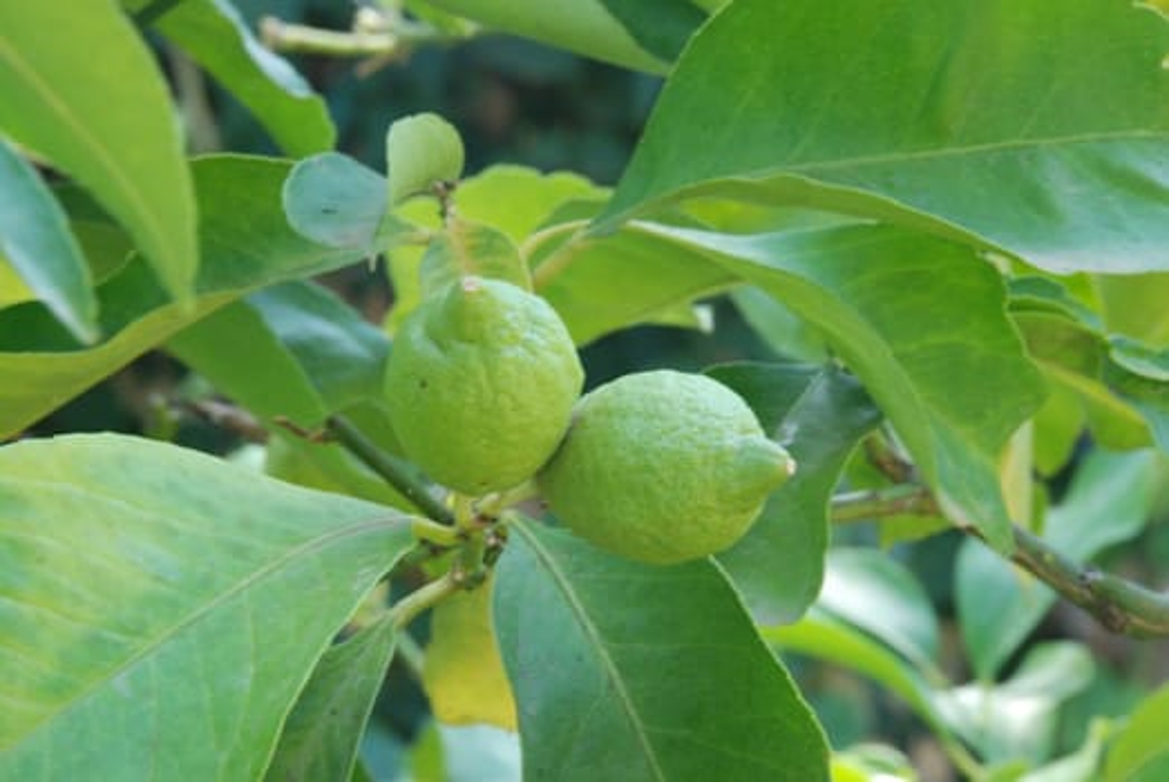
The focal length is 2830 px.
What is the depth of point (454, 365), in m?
0.484
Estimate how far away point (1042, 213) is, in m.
0.518
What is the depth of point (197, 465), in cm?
50.0
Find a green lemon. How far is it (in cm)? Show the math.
Location: (662, 468)
Edge pixels: (539, 479), (787, 456)
Size in the image = √((787 − 539)² + (479 − 456)²) = 249 px
Actual size ≈ 4.3 cm
Distance from the camera = focal length × actual size ÷ size in the image = 2830 × 4.3 ÷ 249 = 48.9 cm
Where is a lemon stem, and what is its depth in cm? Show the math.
Location: (387, 468)
Edge pixels: (329, 418), (452, 523)
Size in the image = √((452 − 329)² + (523 − 418)²) = 162 px
Actual size ≈ 3.4 cm
Distance from the camera = focal length × actual size ÷ size in the image = 2830 × 3.4 ÷ 162 = 59.4 cm
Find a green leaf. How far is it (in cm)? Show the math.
Location: (906, 342)
Edge pixels: (664, 226), (1009, 548)
Size in the image = √((1009 − 664)² + (548 − 226)²) = 472 px
Actual size ≈ 9.0 cm
Distance from the camera = focal length × actual size ÷ size in the image = 2830 × 9.0 ÷ 472 = 54.0 cm
